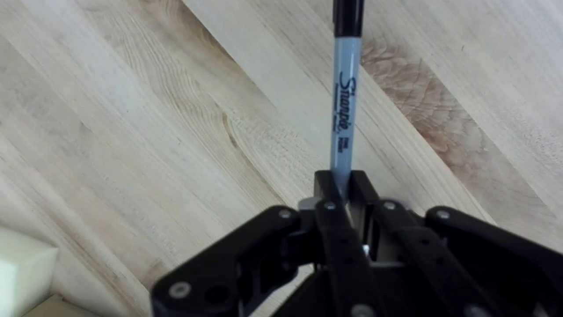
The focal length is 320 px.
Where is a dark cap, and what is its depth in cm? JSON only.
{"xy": [349, 25], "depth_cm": 13.9}
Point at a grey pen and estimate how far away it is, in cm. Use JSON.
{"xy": [341, 145], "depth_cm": 15.5}
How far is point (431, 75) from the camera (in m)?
0.29
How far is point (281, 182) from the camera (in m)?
0.33
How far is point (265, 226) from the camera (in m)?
0.11
